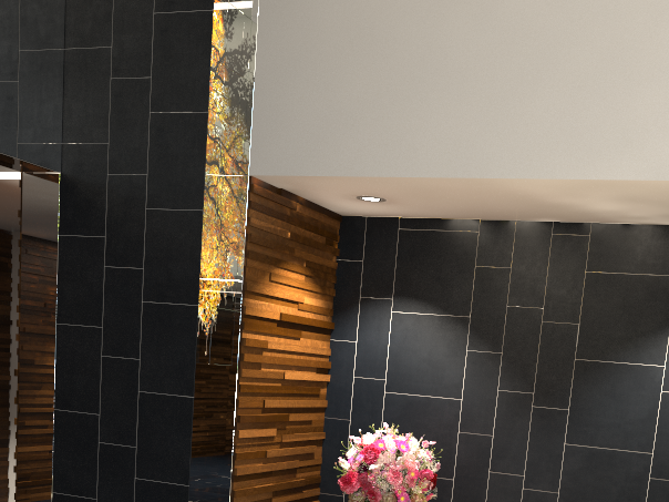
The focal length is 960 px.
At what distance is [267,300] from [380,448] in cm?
117

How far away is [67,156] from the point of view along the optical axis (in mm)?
6597

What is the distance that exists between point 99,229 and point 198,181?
30.5 inches

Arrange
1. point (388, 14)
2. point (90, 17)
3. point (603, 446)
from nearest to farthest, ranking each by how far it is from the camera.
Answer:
1. point (388, 14)
2. point (603, 446)
3. point (90, 17)

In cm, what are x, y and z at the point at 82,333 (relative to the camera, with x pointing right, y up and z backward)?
(-163, -53, -641)

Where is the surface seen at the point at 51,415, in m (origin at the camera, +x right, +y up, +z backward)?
(-1.89, -1.06, -6.44)

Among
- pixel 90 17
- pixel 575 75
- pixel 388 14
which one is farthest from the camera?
pixel 90 17

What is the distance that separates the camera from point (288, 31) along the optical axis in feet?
19.8

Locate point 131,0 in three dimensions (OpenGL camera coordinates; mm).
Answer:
(-1208, 1420, -6516)

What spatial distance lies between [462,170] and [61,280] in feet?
8.98

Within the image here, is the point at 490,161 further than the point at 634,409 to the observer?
No

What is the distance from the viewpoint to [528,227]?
6.62 metres

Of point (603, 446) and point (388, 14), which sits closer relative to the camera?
point (388, 14)

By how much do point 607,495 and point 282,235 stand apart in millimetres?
2708

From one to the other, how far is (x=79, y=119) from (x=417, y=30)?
225 centimetres

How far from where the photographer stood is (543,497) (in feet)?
20.6

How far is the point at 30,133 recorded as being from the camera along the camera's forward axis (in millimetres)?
6368

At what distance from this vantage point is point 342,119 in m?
5.83

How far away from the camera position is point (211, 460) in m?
5.91

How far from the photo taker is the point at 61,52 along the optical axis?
6663 millimetres

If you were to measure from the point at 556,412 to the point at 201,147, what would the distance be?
110 inches

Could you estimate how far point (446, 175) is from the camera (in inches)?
218

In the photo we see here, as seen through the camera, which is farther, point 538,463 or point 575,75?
point 538,463
